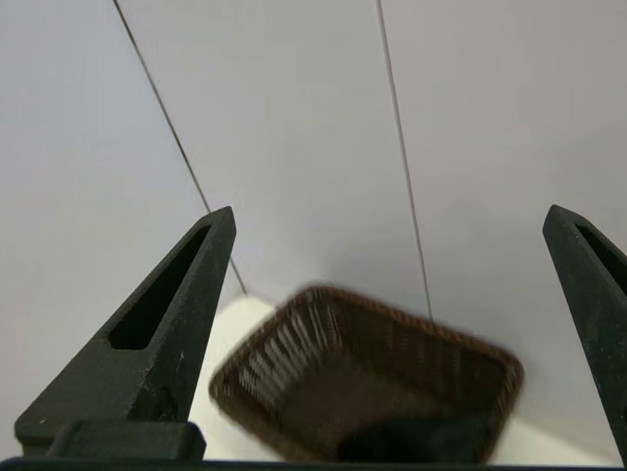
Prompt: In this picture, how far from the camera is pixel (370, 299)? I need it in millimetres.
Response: 498

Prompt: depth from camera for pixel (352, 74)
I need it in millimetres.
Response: 351

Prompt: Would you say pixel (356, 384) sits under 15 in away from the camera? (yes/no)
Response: No

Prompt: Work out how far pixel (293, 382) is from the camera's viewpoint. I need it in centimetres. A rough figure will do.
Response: 55

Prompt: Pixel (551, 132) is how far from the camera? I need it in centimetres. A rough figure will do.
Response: 27

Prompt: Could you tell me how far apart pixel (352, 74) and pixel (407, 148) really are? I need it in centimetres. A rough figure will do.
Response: 8

